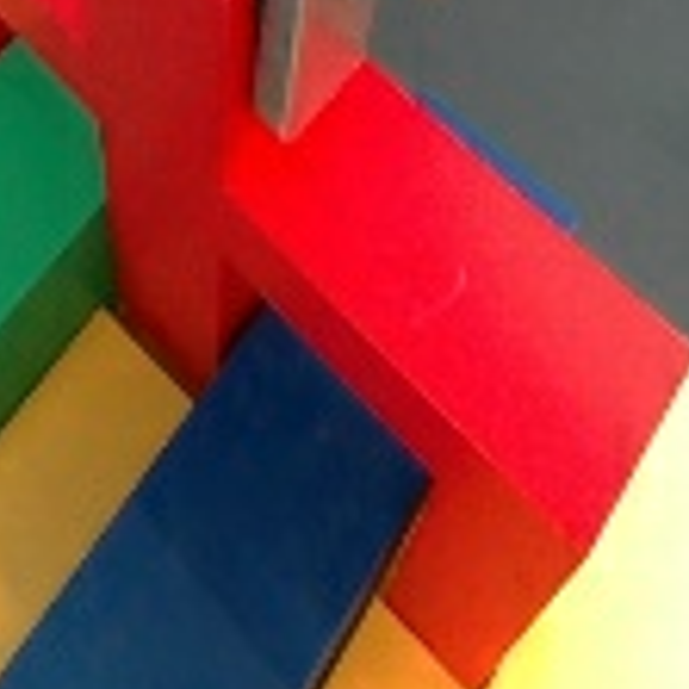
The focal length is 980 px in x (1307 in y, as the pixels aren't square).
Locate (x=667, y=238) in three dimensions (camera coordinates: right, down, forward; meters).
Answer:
(0.093, -0.024, 0.309)

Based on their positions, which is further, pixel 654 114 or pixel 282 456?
pixel 654 114

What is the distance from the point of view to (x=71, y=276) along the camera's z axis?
7.53 inches

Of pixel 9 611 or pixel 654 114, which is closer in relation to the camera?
pixel 9 611

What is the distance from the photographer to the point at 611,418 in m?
0.145

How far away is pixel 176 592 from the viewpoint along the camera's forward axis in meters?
0.163

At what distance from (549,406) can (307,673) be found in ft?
0.168

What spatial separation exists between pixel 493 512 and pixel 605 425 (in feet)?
0.058

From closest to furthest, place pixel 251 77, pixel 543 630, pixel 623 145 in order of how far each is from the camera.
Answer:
pixel 251 77 → pixel 543 630 → pixel 623 145

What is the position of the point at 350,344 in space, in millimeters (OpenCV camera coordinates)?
(1, 0, 148)

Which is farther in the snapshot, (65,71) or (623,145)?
(623,145)

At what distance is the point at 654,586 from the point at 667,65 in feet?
0.560

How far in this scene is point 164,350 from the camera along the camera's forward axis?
204 mm

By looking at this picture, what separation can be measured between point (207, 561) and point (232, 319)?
0.117 feet

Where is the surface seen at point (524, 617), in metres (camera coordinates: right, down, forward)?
(0.026, 0.030, 0.160)

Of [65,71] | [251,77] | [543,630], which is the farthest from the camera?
[543,630]

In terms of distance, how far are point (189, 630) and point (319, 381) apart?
1.63 inches

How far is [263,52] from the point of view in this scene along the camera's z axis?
127 mm

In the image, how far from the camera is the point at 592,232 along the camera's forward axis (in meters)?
0.306

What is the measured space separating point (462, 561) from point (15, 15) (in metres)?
0.106

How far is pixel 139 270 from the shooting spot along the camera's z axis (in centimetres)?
19.0

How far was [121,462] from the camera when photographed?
19.5 cm

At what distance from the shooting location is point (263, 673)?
161mm
